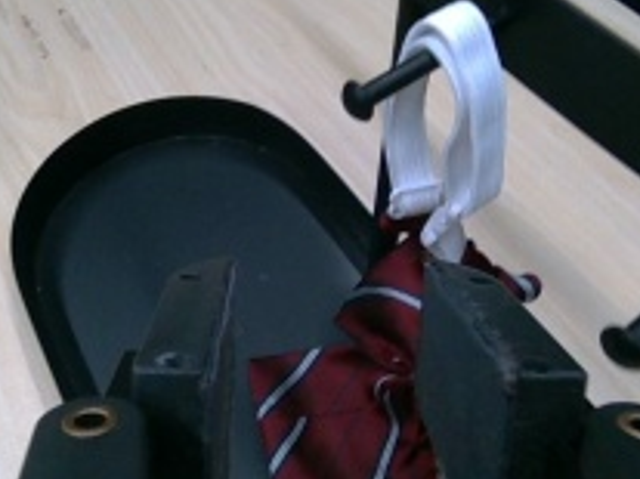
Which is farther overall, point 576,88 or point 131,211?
point 131,211

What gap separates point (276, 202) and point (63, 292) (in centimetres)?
11.5

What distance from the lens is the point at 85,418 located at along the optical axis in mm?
68

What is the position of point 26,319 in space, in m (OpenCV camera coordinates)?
(-0.140, 0.038, 0.307)

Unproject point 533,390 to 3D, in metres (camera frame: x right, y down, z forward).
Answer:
(0.022, 0.016, 0.073)

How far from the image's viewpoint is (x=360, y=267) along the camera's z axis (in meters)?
0.32

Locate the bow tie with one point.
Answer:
(335, 418)

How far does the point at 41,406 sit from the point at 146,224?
0.339 feet

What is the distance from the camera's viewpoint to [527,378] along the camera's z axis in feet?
0.24

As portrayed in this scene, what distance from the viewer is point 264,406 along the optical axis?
0.27 m

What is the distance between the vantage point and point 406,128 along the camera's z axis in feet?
0.57

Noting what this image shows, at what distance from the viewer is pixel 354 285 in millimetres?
315

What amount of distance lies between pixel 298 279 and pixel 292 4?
0.21m

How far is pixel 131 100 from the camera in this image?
393 mm

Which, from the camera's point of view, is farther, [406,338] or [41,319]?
[41,319]

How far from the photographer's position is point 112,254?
1.070 ft

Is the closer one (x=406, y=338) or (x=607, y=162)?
(x=406, y=338)

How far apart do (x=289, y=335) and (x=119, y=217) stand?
0.11 metres
